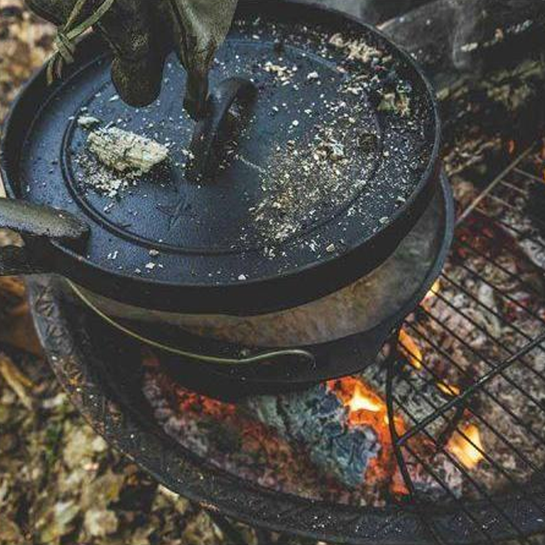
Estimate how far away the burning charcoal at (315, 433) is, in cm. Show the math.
Edges: (254, 396), (362, 483)
Physical size ≈ 11.6 cm
Apparent size = √((362 − 254)² + (483 − 396)²) = 139 px
Focal length ≈ 980 px
Depth = focal length × physical size ÷ apparent size = 980 × 11.6 ÷ 139 = 81.8 cm
